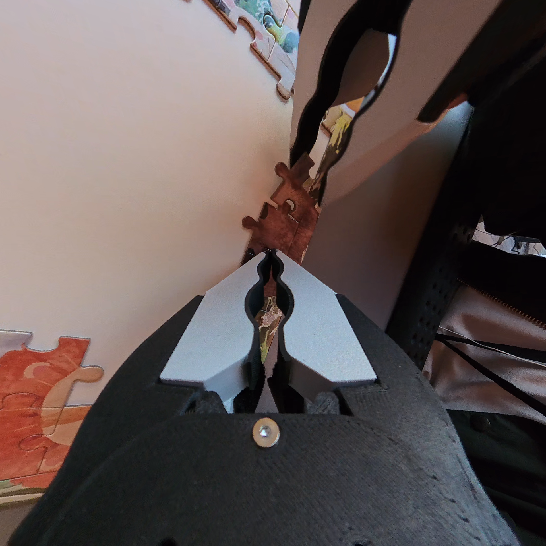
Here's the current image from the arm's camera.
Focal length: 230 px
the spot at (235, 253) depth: 14.3 centimeters
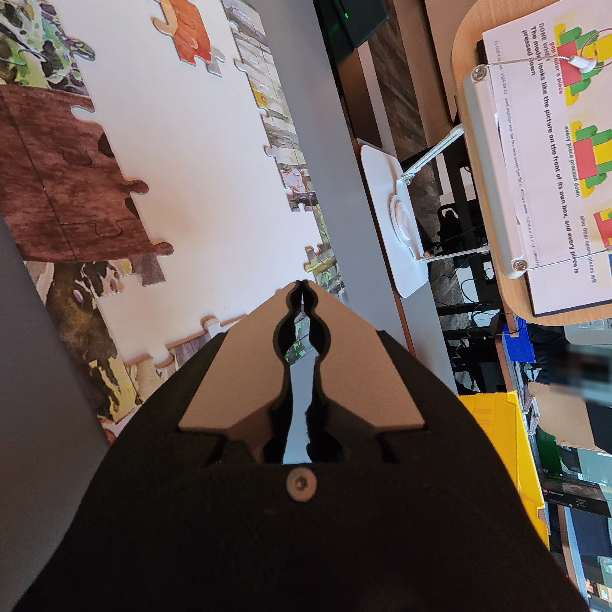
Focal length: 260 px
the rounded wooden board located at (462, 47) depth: 26.0 centimeters
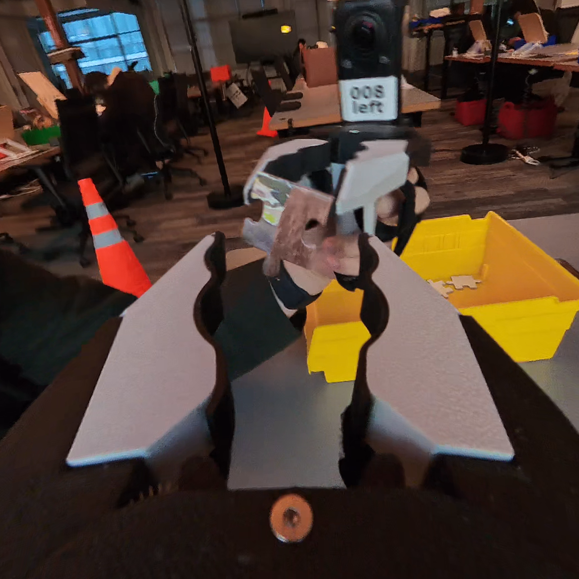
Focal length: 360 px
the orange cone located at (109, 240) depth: 155.3 centimeters
